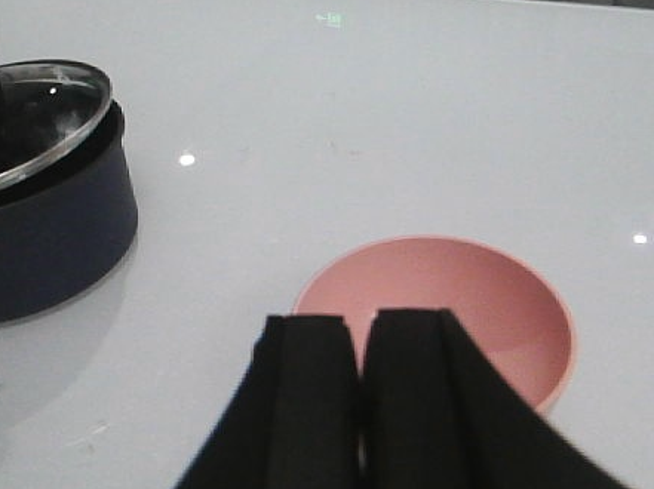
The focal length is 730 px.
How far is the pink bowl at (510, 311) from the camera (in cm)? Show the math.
Physical span ≈ 13.0 cm
Opposite edges: (319, 273), (575, 346)
Span in the image = √((575 - 319)² + (346 - 273)²) = 266 px
Distance = focal length · physical span / span in the image = 730 · 13.0 / 266 = 35.7 cm
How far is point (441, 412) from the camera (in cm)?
8.8
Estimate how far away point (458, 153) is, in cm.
58.7
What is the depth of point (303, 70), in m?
0.734
